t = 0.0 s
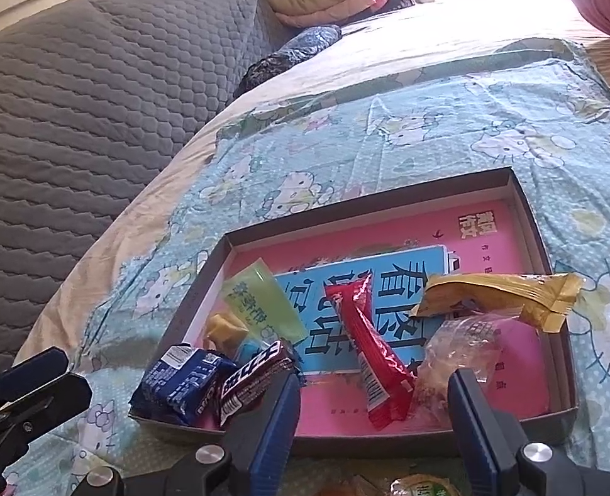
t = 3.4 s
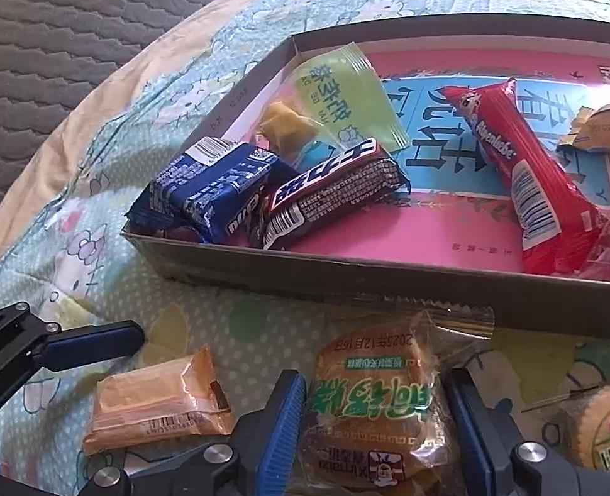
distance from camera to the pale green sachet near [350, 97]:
0.202 meters
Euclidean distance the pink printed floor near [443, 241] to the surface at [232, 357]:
0.100 meters
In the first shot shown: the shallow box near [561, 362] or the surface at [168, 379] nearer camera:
The shallow box near [561, 362]
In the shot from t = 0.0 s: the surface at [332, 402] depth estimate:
0.229 meters
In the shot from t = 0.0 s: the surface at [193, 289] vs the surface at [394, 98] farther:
The surface at [394, 98]
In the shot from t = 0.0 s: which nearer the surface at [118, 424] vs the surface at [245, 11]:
The surface at [118, 424]
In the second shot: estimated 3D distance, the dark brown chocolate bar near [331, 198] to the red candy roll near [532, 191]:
0.082 meters
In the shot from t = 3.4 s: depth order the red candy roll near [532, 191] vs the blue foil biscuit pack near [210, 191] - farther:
The blue foil biscuit pack
